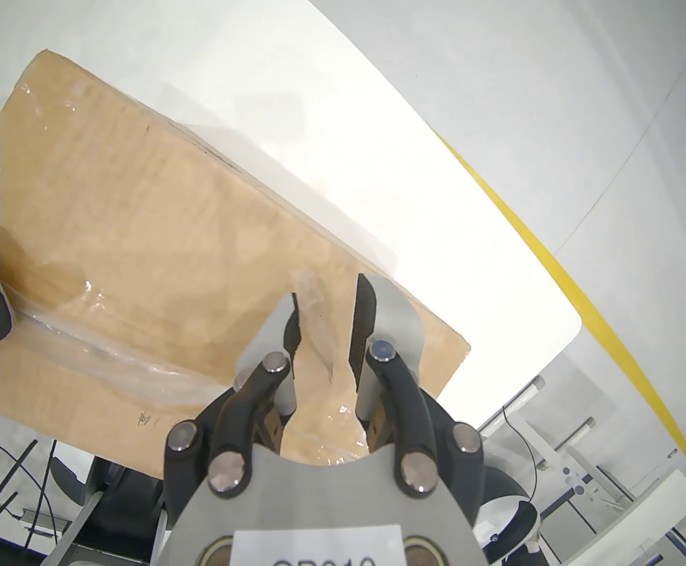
For the log: distance between the surface at <229, 338> and the box located at <133, 214>? 8.6 centimeters
For the log: distance between the surface at <364, 140> and the surface at <502, 340>? 37.3 centimeters
For the log: distance between the surface at <281, 96> and the surface at <221, 238>? 20.8 centimeters
For the log: distance between the surface at <59, 196> and the surface at <138, 431>? 15.5 centimeters
Which is farther from the spot the photo was taken from, the surface at <502, 340> or the box located at <133, 214>? the surface at <502, 340>
